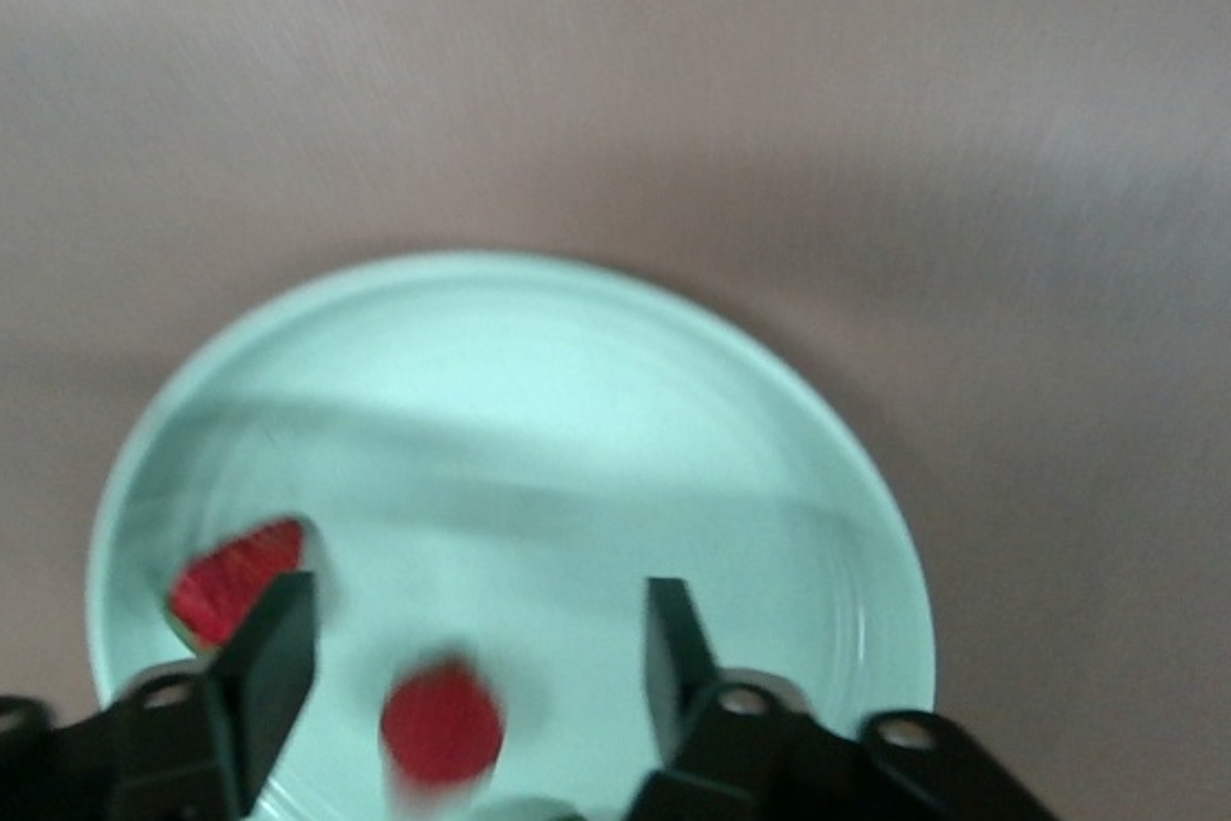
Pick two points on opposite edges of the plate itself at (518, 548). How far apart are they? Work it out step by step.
Real span ≈ 18.8 cm
Edges: (93, 548), (912, 548)
Span in pixels = 912 - 93 = 819 px
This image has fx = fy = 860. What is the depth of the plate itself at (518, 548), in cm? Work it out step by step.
Distance = focal length · real span / span in pixels = 860 · 18.8 / 819 = 19.7 cm
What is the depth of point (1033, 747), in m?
0.219
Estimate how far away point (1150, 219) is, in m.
0.188
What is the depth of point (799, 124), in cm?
19.2
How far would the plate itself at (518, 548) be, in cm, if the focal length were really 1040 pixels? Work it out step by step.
Distance = focal length · real span / span in pixels = 1040 · 18.8 / 819 = 23.9 cm
